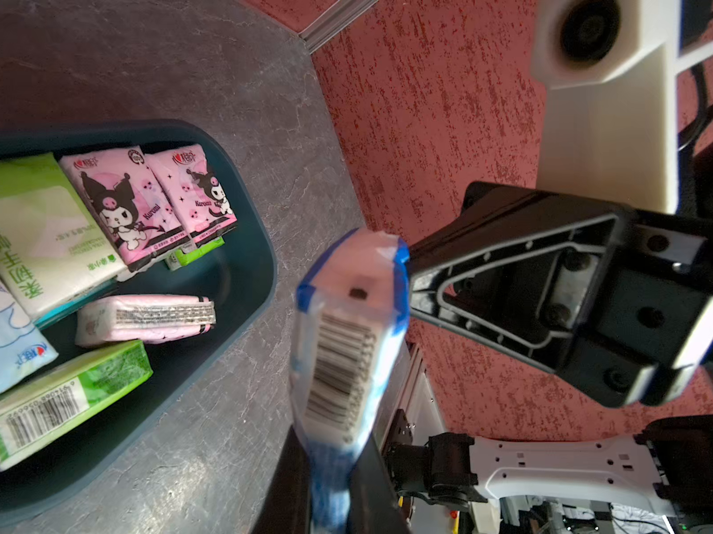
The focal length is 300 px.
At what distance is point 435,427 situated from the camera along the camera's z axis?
78.3 cm

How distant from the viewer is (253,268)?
301mm

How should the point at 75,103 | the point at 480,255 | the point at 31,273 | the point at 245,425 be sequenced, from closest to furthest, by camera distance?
the point at 480,255
the point at 31,273
the point at 75,103
the point at 245,425

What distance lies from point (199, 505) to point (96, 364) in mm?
162

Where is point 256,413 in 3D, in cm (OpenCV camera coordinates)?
(-10.8, 14.6, 31.3)

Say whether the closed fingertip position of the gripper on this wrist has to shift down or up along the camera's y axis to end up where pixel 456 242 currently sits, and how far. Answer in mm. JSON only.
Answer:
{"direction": "up", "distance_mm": 58}

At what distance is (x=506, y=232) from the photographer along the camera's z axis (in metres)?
0.11

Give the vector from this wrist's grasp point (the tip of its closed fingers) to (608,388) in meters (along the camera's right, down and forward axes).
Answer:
(0.101, -0.008, 0.024)

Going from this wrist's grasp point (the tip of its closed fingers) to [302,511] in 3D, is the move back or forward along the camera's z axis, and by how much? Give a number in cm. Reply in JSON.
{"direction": "back", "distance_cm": 3.4}

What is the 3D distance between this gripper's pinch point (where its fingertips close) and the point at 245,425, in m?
0.25

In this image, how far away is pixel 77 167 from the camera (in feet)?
0.54

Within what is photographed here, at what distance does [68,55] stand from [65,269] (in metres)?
0.20

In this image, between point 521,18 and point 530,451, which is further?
point 521,18

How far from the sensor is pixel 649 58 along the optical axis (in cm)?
10.8

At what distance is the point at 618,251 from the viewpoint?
4.36 inches

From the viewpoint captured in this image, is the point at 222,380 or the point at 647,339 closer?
the point at 647,339

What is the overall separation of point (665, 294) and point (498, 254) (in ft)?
0.18

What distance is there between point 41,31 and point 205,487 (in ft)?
1.21

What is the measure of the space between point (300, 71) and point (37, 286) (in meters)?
0.57

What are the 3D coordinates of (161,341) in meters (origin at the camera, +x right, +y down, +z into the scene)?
(-0.136, 0.048, 0.197)

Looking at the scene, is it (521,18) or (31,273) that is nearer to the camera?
(31,273)

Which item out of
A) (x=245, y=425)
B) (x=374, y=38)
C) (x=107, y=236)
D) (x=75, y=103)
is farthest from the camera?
(x=374, y=38)

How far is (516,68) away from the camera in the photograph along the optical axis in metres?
0.57

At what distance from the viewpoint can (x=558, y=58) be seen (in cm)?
12.1

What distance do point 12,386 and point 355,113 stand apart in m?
0.70

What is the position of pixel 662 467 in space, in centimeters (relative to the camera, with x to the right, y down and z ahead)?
(32.3, 20.0, 35.4)

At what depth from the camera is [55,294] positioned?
143mm
